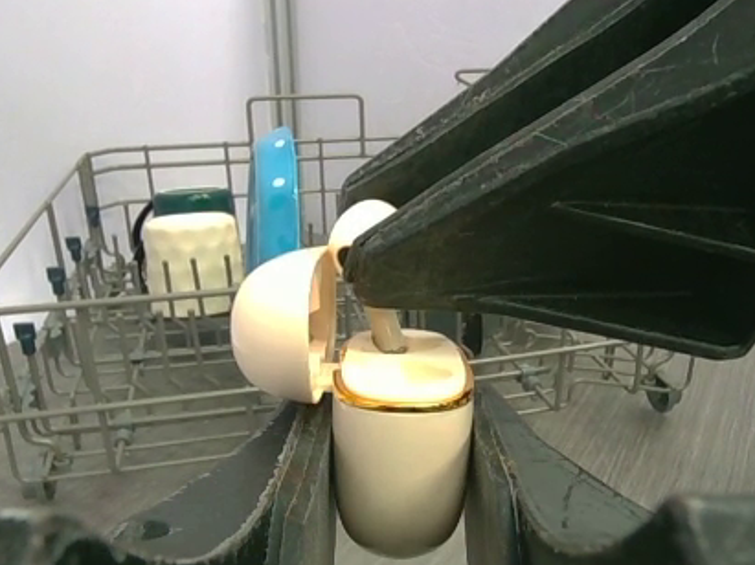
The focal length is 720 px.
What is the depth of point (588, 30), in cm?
13.1
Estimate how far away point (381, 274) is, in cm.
12.8
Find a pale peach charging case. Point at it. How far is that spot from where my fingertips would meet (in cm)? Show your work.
Where the fingertips would meet: pixel (400, 395), depth ~ 14.9 cm
Pale peach charging case: pixel (401, 404), depth ~ 10.2 cm
Ahead = object depth - fingertip depth = 10.2 - 14.9 = -4.7 cm
Right of the fingertips ~ 0.1 cm
Down from the fingertips ~ -0.4 cm
Distance = sqrt(ahead**2 + right**2 + down**2) = sqrt((-4.7)**2 + 0.1**2 + (-0.4)**2) = 4.7 cm
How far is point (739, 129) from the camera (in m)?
0.12
